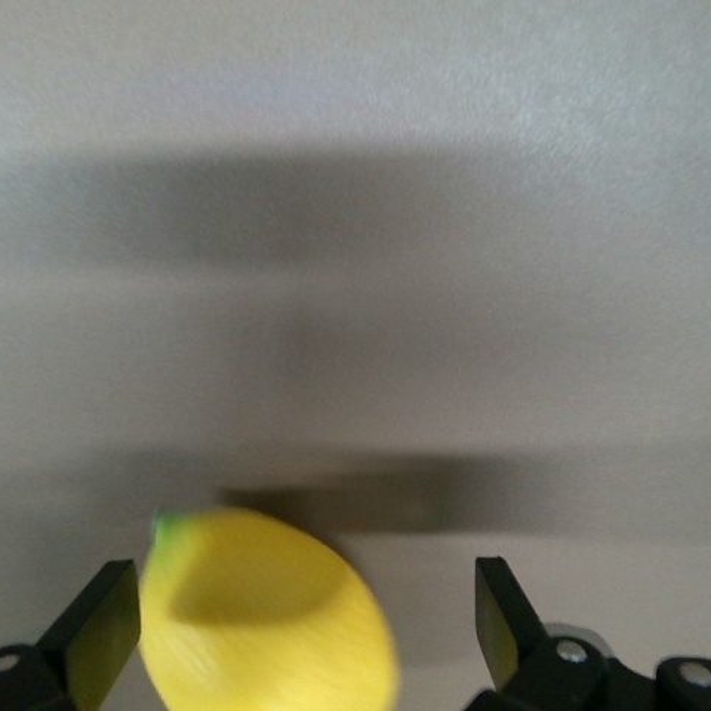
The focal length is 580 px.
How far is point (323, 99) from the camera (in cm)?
14.3
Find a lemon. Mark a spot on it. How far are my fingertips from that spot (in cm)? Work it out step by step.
Where the fingertips would meet: pixel (308, 566), depth ≈ 16.4 cm
Lemon: pixel (261, 622), depth ≈ 13.8 cm
Ahead = object depth − fingertip depth = 13.8 − 16.4 = -2.6 cm
Right of the fingertips ≈ -1.0 cm
Down from the fingertips ≈ 0.5 cm
Straight-line distance = √(ahead² + right² + down²) = √((-2.6)² + (-1.0)² + 0.5²) = 2.8 cm
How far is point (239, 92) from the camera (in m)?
0.145
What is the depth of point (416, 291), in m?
0.156
